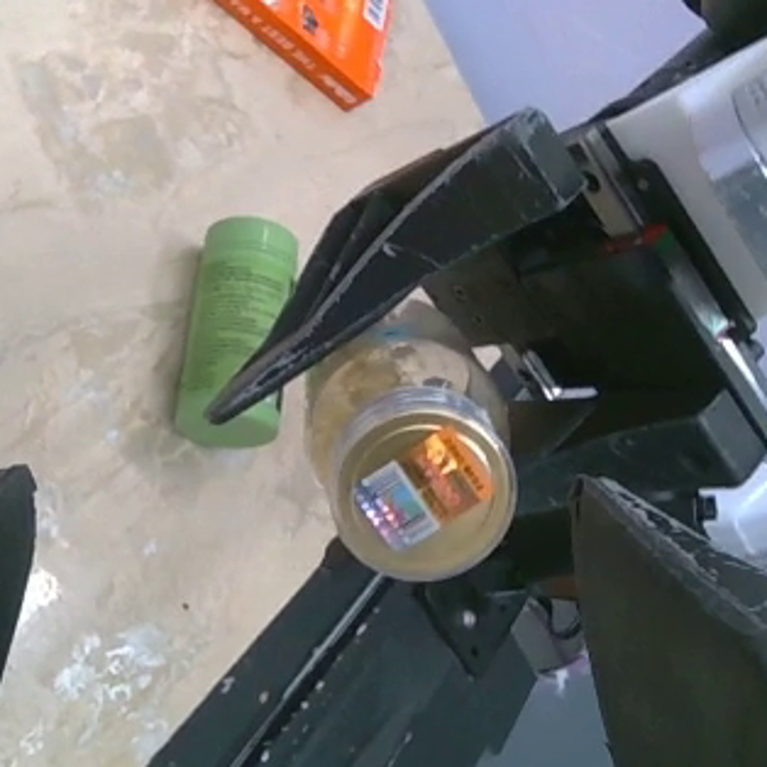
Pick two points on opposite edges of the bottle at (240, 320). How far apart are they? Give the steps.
True span ≈ 11.5 cm
Opposite edges: (222, 448), (255, 218)
Span in pixels = √((255 − 222)² + (448 − 218)²) = 232 px
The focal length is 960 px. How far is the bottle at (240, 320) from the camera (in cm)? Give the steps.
Distance = focal length × true span / span in pixels = 960 × 11.5 / 232 = 47.6 cm
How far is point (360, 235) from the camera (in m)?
0.264
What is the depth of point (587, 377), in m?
0.258
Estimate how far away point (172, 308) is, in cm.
48.2
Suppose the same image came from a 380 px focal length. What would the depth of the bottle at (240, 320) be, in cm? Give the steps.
Distance = focal length × true span / span in pixels = 380 × 11.5 / 232 = 18.8 cm
